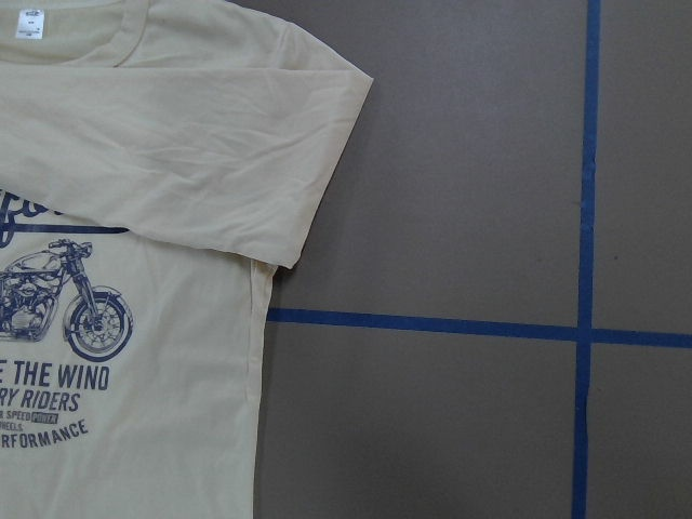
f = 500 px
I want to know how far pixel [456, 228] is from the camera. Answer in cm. 36.9 cm
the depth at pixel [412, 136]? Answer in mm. 377 mm
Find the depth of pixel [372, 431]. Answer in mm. 357 mm
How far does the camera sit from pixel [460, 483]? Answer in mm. 352 mm
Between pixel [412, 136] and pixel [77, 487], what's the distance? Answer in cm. 35.3 cm
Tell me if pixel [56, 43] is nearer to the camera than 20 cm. no
